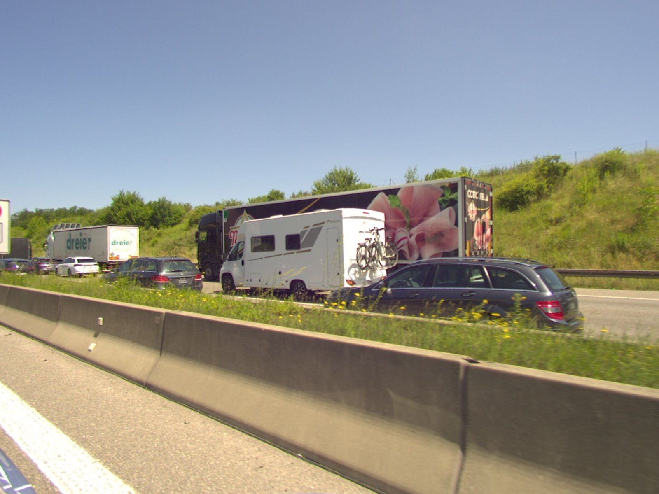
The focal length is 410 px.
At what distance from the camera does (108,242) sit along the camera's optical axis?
32.3 meters

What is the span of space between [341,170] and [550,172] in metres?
15.2

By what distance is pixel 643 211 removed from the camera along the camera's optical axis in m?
22.6

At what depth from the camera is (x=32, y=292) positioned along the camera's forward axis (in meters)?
7.73

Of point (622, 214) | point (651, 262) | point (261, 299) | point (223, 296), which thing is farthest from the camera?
point (622, 214)

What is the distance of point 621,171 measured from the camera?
2716cm

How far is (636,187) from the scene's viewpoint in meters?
24.8

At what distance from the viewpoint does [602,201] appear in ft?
80.9

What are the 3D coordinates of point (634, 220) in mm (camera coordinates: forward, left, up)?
(22416, -16204, 1396)

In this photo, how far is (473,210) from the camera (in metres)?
14.0

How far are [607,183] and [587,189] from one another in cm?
246

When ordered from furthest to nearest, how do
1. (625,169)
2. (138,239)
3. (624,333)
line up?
(138,239)
(625,169)
(624,333)

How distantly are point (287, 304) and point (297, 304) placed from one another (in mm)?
307

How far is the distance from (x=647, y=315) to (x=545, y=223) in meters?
24.0

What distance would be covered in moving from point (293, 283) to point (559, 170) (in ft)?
75.4

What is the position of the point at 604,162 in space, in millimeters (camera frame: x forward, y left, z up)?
(27272, -17796, 5346)

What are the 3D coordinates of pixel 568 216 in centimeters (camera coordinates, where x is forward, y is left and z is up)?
(2497, -1419, 175)

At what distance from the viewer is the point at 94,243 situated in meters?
34.2

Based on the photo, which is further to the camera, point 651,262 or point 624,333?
point 651,262

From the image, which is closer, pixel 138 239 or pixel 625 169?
pixel 625 169

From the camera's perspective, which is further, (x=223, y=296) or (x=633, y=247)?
(x=633, y=247)

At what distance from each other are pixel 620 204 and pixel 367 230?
1904cm

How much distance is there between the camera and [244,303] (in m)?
12.6
